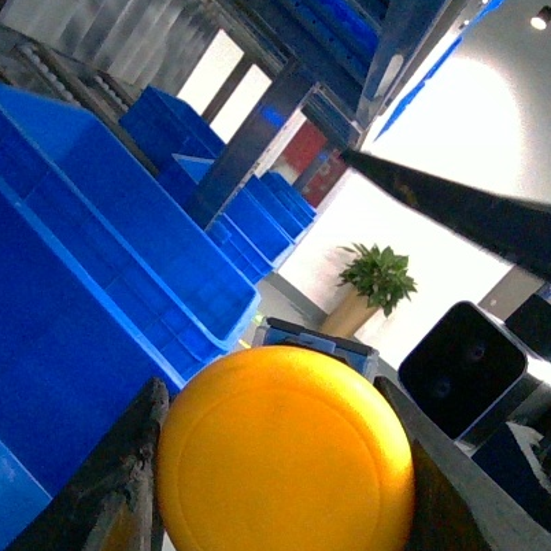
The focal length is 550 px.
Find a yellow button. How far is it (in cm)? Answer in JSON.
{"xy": [285, 472], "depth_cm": 7.8}
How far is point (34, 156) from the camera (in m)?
0.637
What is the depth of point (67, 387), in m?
0.475
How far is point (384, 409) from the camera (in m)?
0.083
